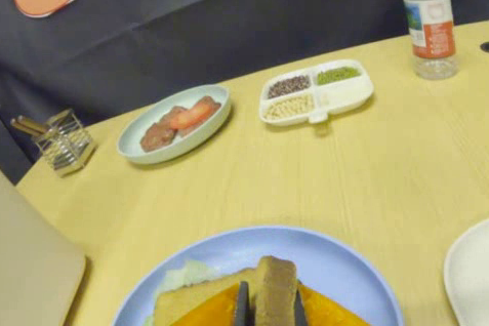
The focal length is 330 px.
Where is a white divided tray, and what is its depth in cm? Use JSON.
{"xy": [337, 97], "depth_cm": 43.2}
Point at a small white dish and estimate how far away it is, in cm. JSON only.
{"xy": [141, 156], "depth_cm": 43.3}
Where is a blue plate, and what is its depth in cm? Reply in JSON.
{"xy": [337, 274], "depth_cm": 20.9}
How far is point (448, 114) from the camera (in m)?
0.352
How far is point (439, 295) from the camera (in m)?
0.179
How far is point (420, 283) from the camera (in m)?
0.192
